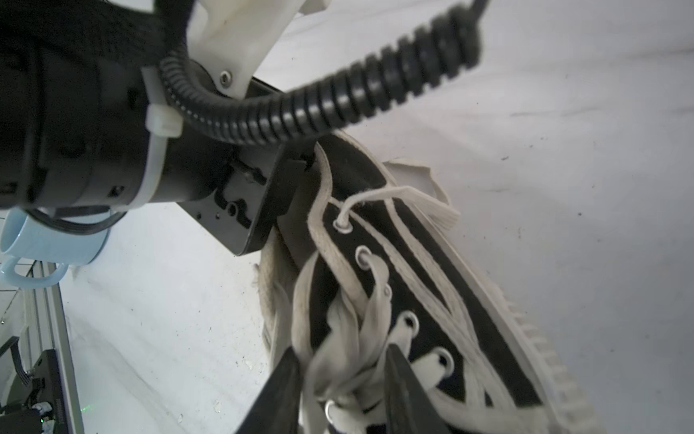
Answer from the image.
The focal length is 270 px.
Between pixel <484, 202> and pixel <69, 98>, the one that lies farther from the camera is pixel <484, 202>.
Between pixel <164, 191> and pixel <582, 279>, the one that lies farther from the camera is pixel <582, 279>.
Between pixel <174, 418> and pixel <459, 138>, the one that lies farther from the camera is pixel <174, 418>.
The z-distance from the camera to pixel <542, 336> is 15.1 cm.
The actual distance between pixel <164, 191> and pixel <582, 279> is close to 20.5 cm.
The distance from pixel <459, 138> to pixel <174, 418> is 33.5 cm.
